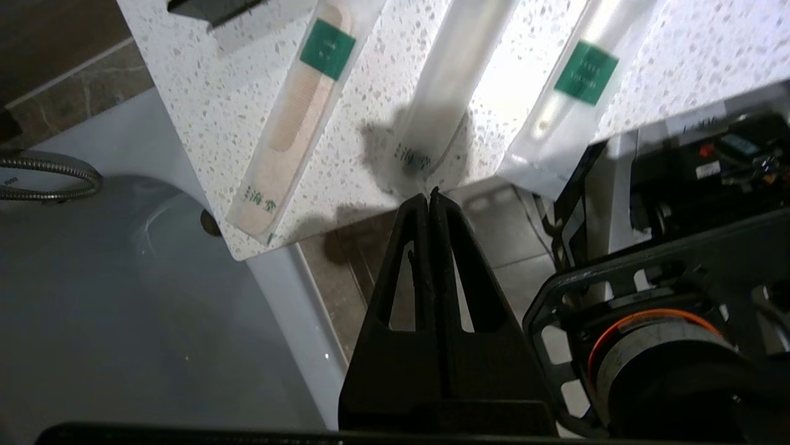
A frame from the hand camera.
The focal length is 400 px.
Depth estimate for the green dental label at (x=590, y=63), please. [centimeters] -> I'd estimate 22.4 cm.
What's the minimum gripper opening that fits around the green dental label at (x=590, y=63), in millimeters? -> 25 mm wide.
